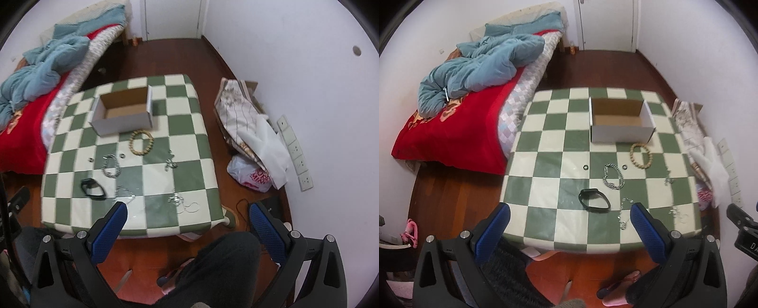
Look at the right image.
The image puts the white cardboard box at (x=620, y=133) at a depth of 0.37 meters.
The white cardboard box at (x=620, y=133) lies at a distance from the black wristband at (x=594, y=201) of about 0.19 meters.
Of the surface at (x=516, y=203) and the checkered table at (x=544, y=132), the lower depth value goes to the surface at (x=516, y=203).
